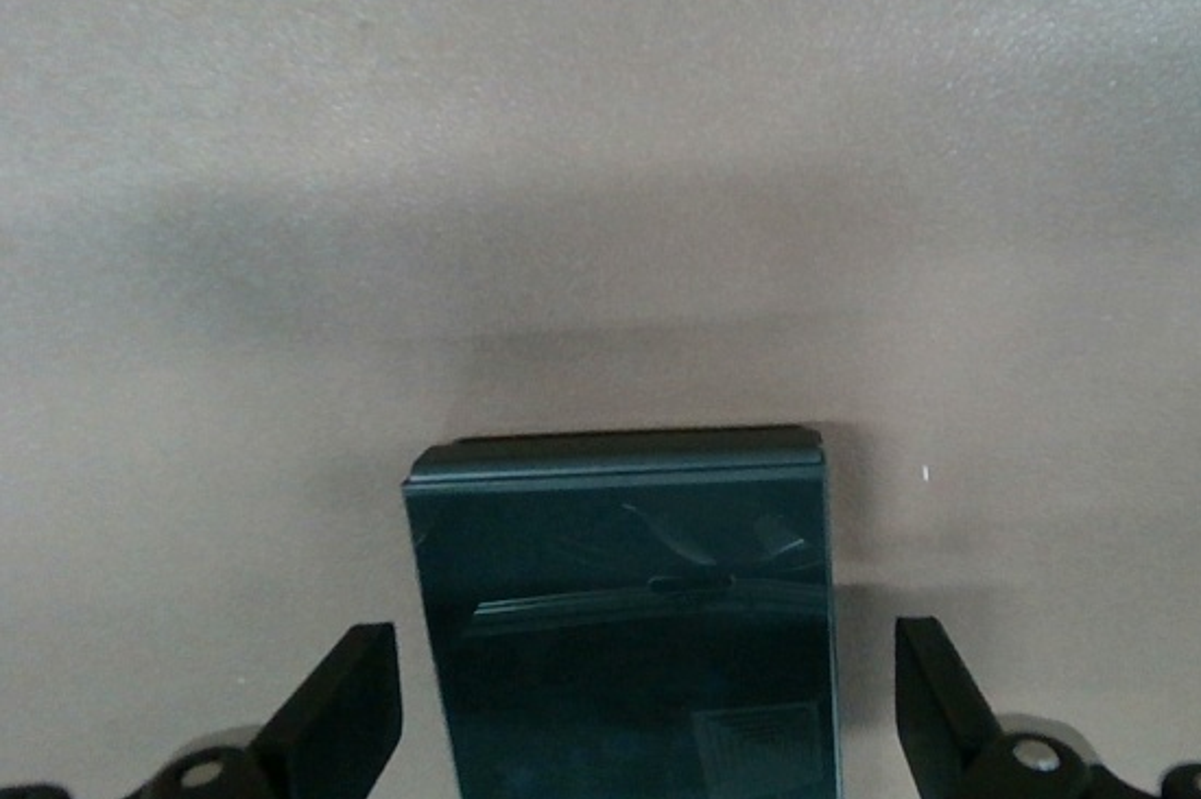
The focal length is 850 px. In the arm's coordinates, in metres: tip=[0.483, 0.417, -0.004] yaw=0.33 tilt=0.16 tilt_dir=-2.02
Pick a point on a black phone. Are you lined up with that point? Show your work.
Black phone: at (625, 640)
Going straight down, the gripper lands at: (648, 636)
Gap right in the picture ≈ 0.000 m
Gap up in the picture ≈ 0.012 m
Picture right, in the arm's axes = (cos(yaw), sin(yaw)) = (cos(0.33), sin(0.33)) = (0.946, 0.324)
Picture up, in the arm's axes = (-sin(yaw), cos(yaw)) = (-0.324, 0.946)
Move = gap right × picture right + gap up × picture up = 0.000 × (0.946, 0.324) + 0.012 × (-0.324, 0.946) = (-0.004, 0.011) m
Goal = tip + move = (0.483, 0.417) + (-0.004, 0.011) = (0.479, 0.428) m
Length of the move = √((-0.004)² + 0.011²) = 0.012 m
Lined up (within 0.02 m)? 0.012 < 0.02, so yes
